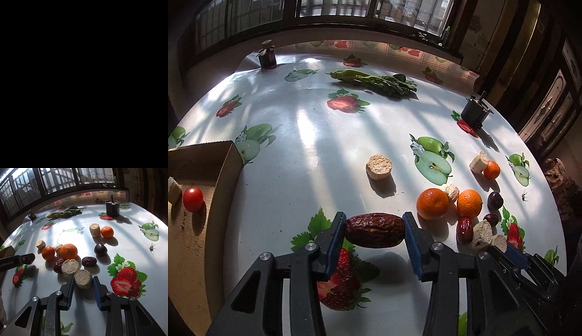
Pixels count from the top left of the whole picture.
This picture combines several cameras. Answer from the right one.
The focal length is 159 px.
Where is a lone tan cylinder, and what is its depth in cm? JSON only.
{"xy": [379, 166], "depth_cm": 16.8}
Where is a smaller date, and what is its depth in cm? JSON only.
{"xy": [464, 230], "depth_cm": 14.1}
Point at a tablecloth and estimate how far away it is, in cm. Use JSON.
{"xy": [313, 145], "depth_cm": 18.8}
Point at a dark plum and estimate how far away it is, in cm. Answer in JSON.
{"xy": [494, 201], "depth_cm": 17.6}
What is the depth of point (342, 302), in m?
0.10
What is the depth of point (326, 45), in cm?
38.7
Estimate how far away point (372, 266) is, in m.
0.12
